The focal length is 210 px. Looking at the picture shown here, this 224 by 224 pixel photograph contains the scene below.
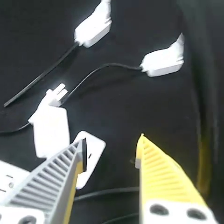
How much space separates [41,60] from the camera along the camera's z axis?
26.4 cm

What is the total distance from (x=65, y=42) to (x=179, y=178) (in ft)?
0.807

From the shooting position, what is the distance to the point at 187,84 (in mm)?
307

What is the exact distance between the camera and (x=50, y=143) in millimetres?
196

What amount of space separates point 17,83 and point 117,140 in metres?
0.133

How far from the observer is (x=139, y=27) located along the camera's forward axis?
0.338 meters

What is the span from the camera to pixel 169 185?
0.093 metres

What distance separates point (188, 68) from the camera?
322 mm

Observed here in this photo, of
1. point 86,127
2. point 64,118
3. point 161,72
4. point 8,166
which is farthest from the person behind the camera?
point 161,72

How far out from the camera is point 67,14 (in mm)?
314

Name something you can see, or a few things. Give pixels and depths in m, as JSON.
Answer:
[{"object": "white socket block", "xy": [49, 132], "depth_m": 0.199}]

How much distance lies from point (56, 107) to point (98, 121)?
0.165 feet

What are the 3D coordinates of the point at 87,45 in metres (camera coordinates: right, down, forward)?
(-0.034, -0.091, 0.289)

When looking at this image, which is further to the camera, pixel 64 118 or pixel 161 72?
pixel 161 72

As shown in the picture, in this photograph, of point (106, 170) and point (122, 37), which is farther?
point (122, 37)

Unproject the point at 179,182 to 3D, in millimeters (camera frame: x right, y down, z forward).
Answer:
(29, 30, 94)

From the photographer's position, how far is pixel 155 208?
7.9 cm

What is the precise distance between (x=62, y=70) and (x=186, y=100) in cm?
16.7
